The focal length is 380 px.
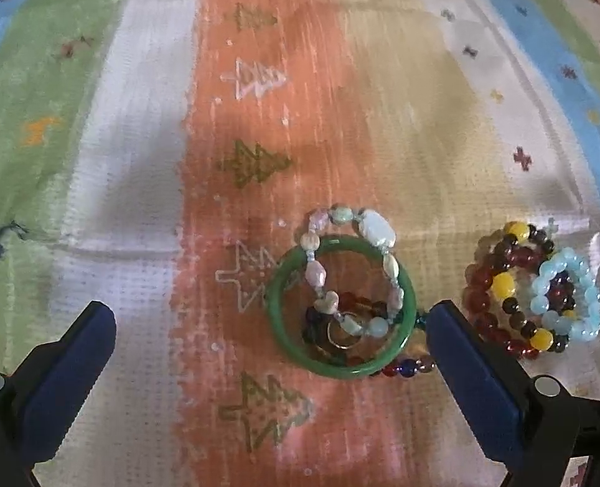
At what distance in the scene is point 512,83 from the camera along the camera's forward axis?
0.28m

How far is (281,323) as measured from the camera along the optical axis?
18.4 cm

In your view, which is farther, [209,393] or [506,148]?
[506,148]

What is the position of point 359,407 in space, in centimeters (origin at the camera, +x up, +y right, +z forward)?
(-8.1, 3.0, 17.5)

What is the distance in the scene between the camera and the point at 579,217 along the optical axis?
23.1cm

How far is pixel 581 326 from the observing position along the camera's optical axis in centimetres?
19.0

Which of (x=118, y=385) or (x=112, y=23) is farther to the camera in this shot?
(x=112, y=23)

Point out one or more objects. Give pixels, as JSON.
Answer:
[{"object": "green bangle", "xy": [341, 306]}]

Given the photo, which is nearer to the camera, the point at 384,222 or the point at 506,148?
the point at 384,222

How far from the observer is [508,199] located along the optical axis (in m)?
0.23

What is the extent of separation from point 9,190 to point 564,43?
0.58 m

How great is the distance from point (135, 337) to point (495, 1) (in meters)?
0.49

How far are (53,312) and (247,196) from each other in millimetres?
122

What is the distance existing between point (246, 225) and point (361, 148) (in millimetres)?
87

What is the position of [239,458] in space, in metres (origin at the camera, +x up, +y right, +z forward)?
(-0.100, -0.026, 0.154)

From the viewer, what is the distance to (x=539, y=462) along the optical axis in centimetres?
5.2

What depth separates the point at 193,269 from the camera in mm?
187

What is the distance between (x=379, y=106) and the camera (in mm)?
246
